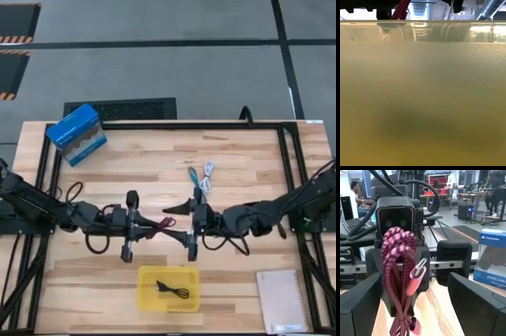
| the surface at (469, 192) depth estimate | 489.7cm |
| larger camera distance the surface at (409, 285) or the surface at (491, 246) | the surface at (491, 246) |
| the surface at (489, 195) distance from lens | 466.9cm |
| shallower of the surface at (341, 181) and the surface at (377, 264) | the surface at (377, 264) |
| depth of the surface at (354, 242) | 87.0cm |
